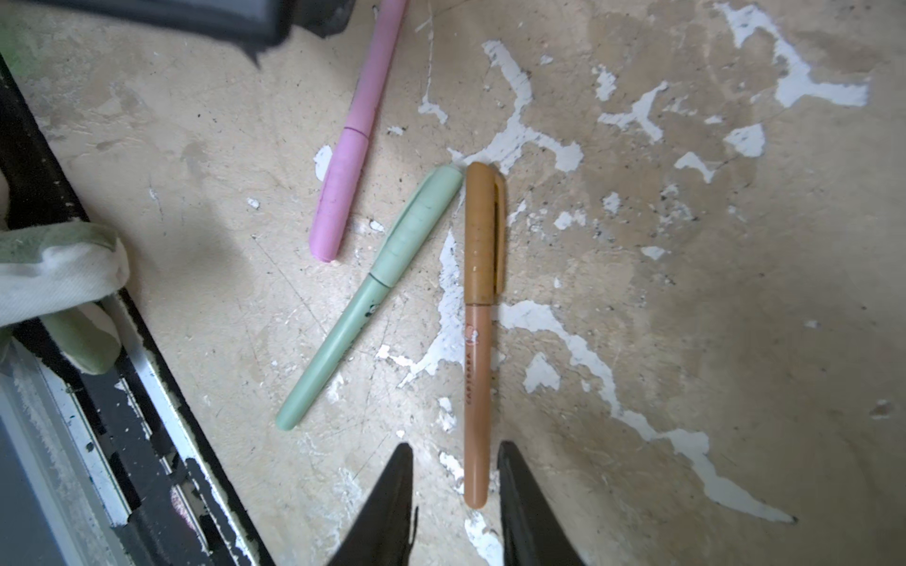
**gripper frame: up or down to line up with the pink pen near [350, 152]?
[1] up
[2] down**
[1] up

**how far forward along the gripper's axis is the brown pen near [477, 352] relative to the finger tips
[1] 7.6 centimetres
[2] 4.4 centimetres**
[2] 4.4 centimetres

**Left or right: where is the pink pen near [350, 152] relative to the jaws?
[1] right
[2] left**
[2] left

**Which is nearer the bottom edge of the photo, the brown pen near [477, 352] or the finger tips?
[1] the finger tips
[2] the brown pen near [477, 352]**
[1] the finger tips

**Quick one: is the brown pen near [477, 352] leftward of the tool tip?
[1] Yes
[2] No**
[2] No

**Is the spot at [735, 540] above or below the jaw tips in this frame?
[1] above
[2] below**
[2] below

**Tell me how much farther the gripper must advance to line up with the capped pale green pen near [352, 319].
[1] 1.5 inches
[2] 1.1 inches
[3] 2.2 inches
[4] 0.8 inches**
[3] 2.2 inches

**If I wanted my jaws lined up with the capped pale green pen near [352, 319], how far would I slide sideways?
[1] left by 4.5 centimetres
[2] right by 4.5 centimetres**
[1] left by 4.5 centimetres

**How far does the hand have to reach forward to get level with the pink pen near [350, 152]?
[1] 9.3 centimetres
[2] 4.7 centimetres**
[1] 9.3 centimetres

